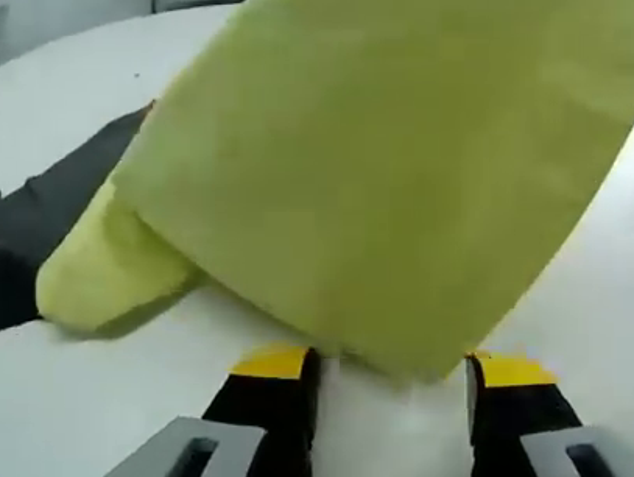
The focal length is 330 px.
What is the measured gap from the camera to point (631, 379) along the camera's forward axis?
0.107 meters

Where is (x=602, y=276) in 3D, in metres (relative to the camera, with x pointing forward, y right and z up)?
(0.163, 0.190, -0.032)

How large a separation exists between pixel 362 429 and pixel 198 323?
81 mm

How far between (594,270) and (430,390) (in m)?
0.154

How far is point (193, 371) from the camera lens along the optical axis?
0.404 feet

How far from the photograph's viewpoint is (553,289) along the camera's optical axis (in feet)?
0.515

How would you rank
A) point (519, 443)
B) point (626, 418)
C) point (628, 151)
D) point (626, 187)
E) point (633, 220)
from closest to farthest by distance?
point (519, 443), point (626, 418), point (633, 220), point (626, 187), point (628, 151)

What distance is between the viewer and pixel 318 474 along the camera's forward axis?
0.320ft

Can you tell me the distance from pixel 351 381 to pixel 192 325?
7.2cm

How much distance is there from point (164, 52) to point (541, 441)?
0.564 meters

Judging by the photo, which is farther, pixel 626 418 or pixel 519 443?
pixel 626 418

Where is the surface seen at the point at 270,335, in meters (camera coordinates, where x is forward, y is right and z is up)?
(0.137, -0.021, -0.041)

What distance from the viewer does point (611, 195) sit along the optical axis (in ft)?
0.785

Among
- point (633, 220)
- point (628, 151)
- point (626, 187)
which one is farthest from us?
point (628, 151)

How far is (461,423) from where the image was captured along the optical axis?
0.359 ft

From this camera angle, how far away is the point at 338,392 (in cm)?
12.1

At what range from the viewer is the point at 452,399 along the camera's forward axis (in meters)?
0.117

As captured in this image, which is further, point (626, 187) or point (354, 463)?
point (626, 187)

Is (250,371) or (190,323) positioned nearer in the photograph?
(250,371)

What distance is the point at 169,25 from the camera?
56.7 cm

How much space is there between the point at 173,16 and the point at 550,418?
3.177 feet

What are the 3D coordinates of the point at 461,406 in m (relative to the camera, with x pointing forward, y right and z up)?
(0.115, 0.055, -0.071)

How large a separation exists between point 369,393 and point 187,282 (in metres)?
0.095
